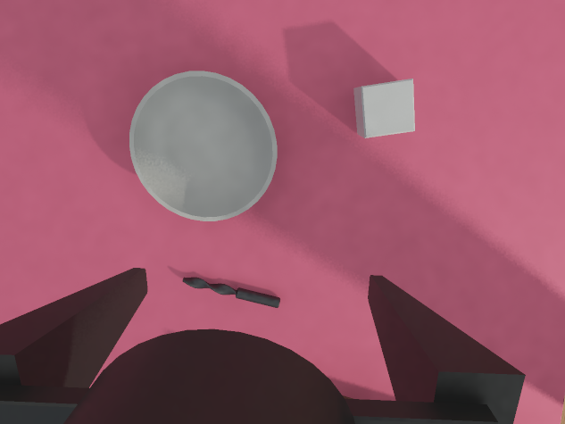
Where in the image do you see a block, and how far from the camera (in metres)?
(385, 108), 0.208 metres

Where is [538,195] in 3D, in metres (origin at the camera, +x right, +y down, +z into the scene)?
(0.183, -0.011, 0.249)

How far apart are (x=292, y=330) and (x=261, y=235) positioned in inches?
3.49

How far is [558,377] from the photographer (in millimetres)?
294

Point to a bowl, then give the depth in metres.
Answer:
(203, 145), 0.246 metres

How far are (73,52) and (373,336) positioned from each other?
30.7 cm

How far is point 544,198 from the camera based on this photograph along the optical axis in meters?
0.249

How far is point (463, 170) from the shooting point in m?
0.246

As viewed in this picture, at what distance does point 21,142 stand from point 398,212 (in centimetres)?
28.0

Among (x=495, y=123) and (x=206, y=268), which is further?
(x=206, y=268)

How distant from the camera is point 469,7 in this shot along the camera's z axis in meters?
0.216

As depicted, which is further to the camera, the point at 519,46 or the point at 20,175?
the point at 20,175

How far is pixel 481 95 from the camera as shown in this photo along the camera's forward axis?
231 millimetres

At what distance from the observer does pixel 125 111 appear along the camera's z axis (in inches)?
9.64

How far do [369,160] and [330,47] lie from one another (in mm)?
79

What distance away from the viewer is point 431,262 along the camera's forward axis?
10.56 inches

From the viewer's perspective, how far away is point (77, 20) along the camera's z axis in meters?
0.229

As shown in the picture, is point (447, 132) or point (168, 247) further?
point (168, 247)

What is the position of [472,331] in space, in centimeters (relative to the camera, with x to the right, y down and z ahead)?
(15.5, 9.8, 28.5)
